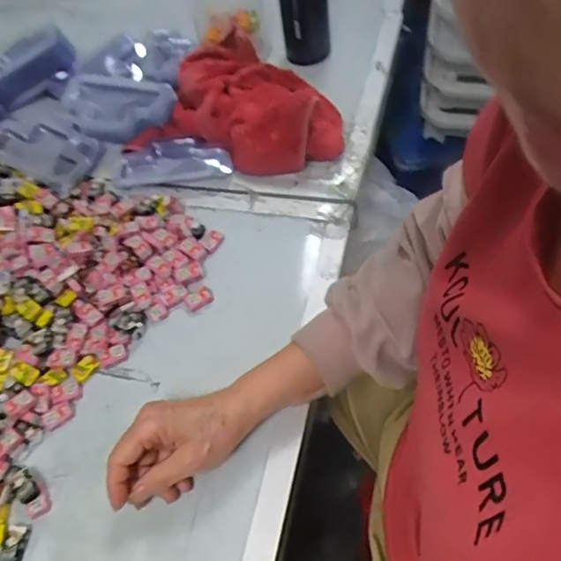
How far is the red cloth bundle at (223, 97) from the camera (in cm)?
67.2
